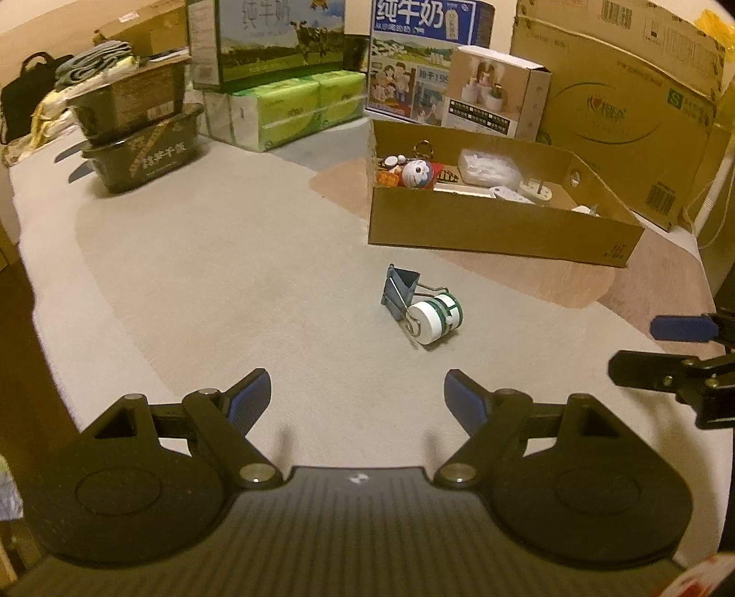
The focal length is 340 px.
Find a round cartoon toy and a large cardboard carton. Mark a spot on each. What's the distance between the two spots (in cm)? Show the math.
Round cartoon toy: at (417, 175), depth ~ 37.4 cm
Large cardboard carton: at (624, 117), depth ~ 39.2 cm
Difference in the image plane ~ 41.6 cm
Depth difference = 39.2 - 37.4 = 1.8 cm
Distance = sqrt(difference in the image plane**2 + depth difference**2) = sqrt(41.6**2 + 1.8**2) = 41.6 cm
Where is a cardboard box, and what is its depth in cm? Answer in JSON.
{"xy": [404, 216], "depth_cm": 31.3}
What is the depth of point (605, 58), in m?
0.353
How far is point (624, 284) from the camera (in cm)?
32.7
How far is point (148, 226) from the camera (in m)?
0.347
